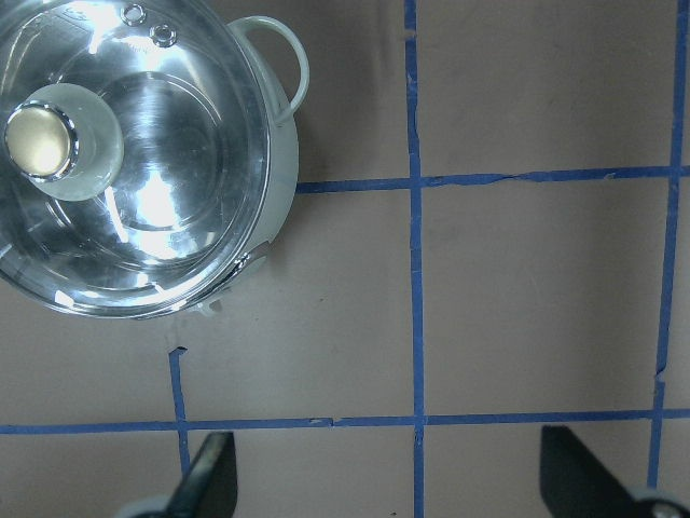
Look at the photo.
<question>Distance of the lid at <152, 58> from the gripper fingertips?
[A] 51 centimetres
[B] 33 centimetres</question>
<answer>B</answer>
